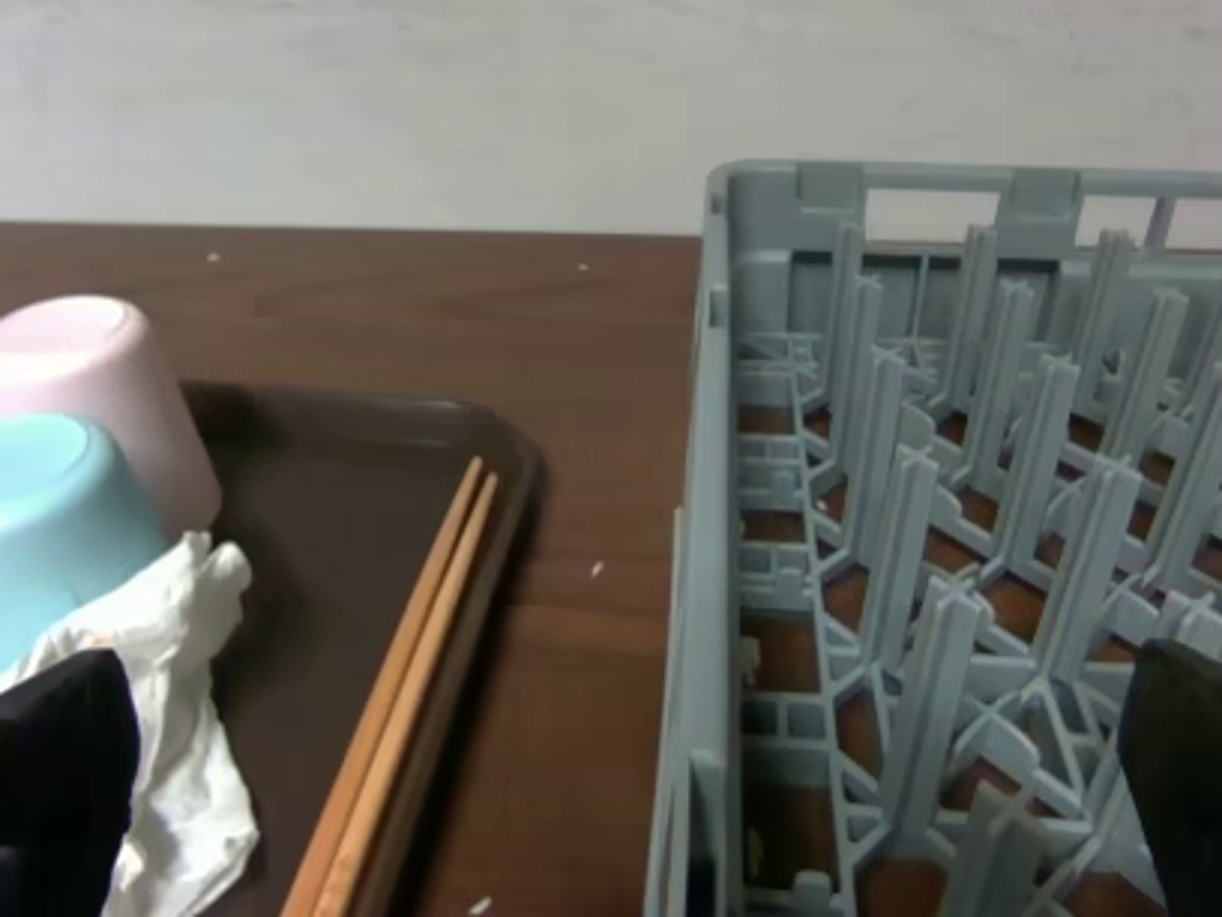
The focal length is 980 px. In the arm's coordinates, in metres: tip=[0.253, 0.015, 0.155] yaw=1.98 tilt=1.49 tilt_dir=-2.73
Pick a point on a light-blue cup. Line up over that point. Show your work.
Light-blue cup: at (28, 531)
Spot straight below the gripper: below the picture
Error right in the picture ≈ -0.154 m
Error up in the picture ≈ 0.128 m
Picture right, in the arm's axes = (cos(yaw), sin(yaw)) = (cos(1.98), sin(1.98)) = (-0.398, 0.917)
Picture up, in the arm's axes = (-sin(yaw), cos(yaw)) = (-0.917, -0.398)
Move = error right × picture right + error up × picture up = -0.154 × (-0.398, 0.917) + 0.128 × (-0.917, -0.398) = (-0.056, -0.192) m
Goal = tip + move = (0.253, 0.015) + (-0.056, -0.192) = (0.197, -0.177) m
Distance to move = √((-0.056)² + (-0.192)²) = 0.200 m
Lined up already (within 0.02 m)? 0.200 ≥ 0.02, so no
